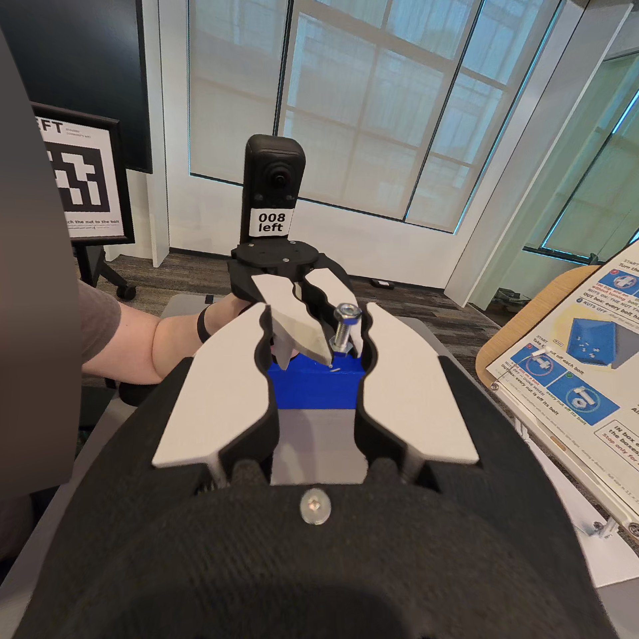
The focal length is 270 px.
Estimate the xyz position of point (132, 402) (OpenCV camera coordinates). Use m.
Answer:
(-0.286, 0.127, 0.411)

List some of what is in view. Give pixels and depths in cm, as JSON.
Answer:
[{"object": "bolt", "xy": [344, 331], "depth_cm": 15.2}, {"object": "instruction board", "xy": [567, 363], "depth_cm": 37.1}]

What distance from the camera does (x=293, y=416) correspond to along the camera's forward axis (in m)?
0.460

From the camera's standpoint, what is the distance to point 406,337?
102 millimetres

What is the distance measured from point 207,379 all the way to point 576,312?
503 mm

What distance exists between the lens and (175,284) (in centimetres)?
220.8

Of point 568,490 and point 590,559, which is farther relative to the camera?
point 568,490

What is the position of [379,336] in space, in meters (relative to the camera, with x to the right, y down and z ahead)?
(0.023, 0.007, 0.102)

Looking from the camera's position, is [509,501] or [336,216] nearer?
[509,501]

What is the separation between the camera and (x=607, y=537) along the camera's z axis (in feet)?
1.286

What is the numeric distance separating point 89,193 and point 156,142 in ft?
6.153

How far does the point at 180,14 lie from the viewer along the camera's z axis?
74.69 inches

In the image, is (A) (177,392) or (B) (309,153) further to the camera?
(B) (309,153)

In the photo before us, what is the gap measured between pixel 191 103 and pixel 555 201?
4.147m

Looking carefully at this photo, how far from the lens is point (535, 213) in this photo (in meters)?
2.898

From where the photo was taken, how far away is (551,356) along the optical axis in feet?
1.276

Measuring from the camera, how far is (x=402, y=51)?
7.585ft

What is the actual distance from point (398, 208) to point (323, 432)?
308.3 centimetres
